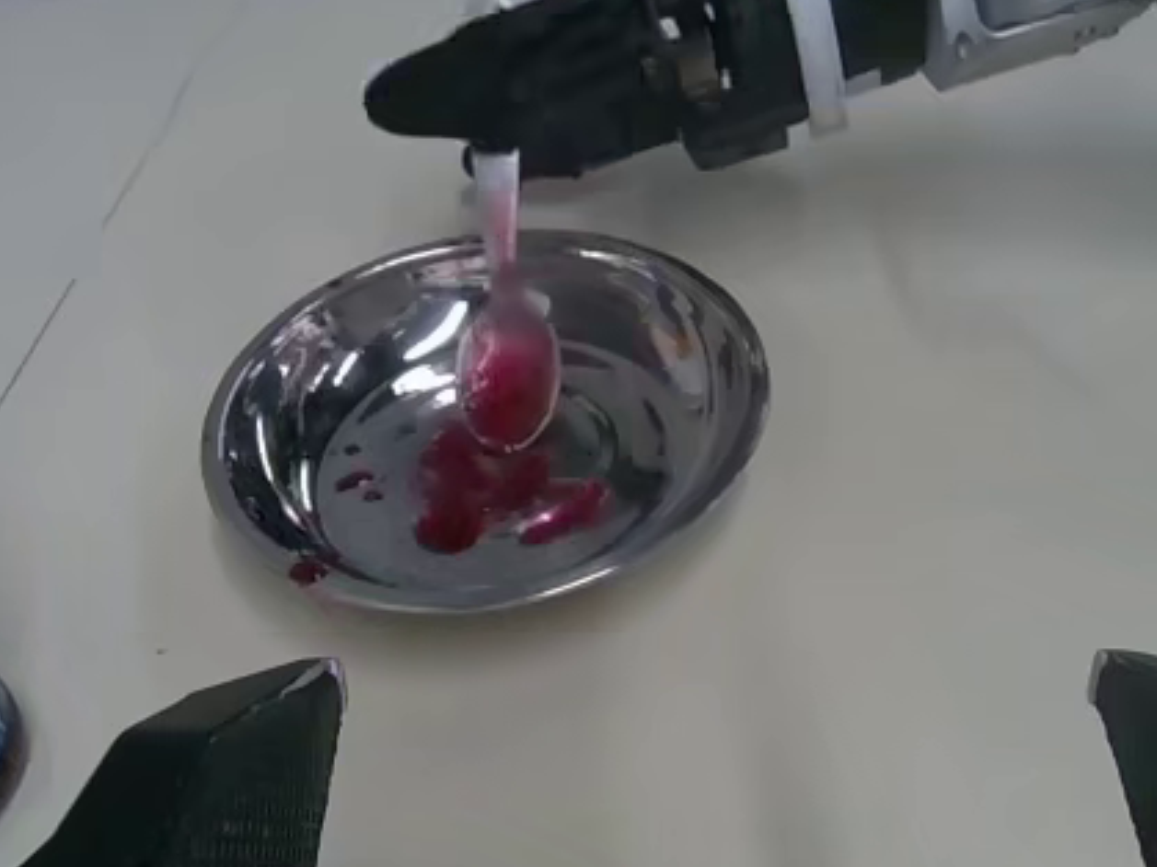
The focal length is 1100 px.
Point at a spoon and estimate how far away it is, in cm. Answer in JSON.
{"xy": [506, 365], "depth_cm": 27.8}
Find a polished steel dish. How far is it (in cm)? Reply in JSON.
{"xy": [335, 437], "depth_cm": 29.1}
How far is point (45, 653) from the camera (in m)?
0.260
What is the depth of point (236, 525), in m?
0.247
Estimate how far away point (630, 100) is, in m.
0.281
